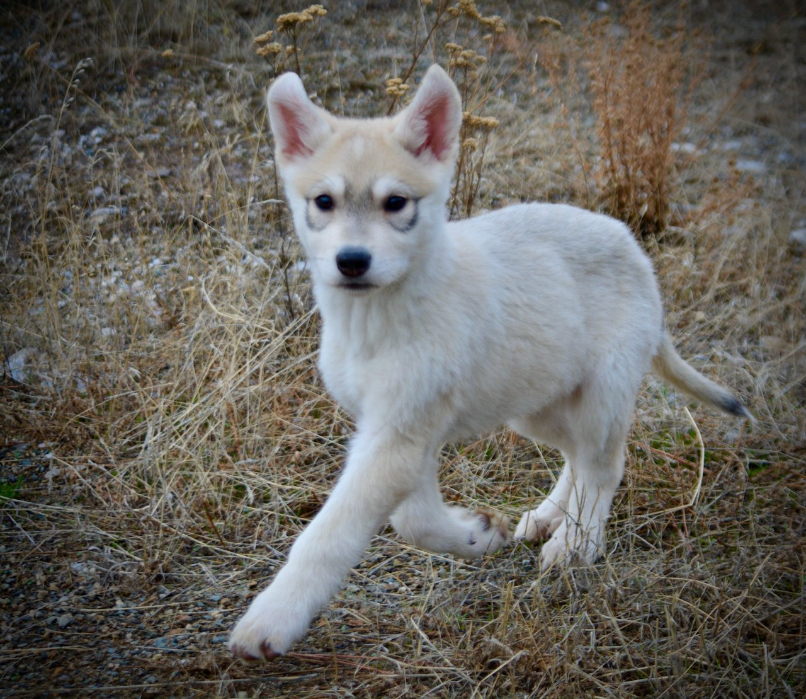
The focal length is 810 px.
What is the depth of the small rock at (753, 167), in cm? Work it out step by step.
Edges: (736, 164), (766, 168)
True size ≈ 26.3 cm
Size in the image = sqrt((766 - 736)^2 + (168 - 164)^2) = 30 px
Depth = focal length * true size / size in the image = 810 * 26.3 / 30 = 710.1 cm
